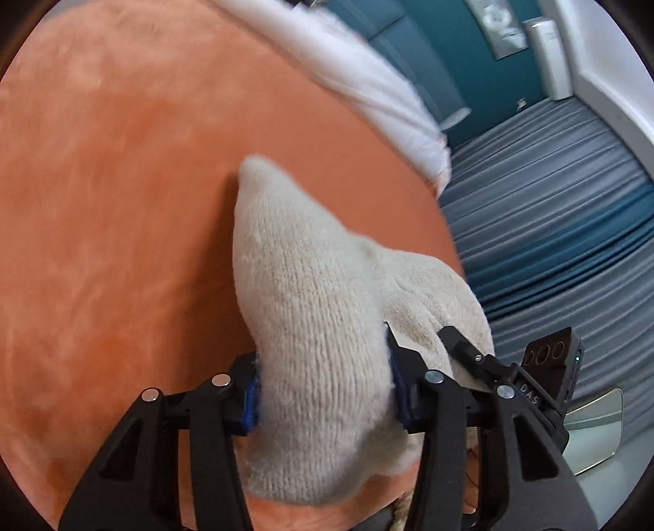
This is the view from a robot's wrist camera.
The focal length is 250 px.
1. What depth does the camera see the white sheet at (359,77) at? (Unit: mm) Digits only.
714
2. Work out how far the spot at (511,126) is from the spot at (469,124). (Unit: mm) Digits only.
397
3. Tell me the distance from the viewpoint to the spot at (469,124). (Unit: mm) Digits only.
1650
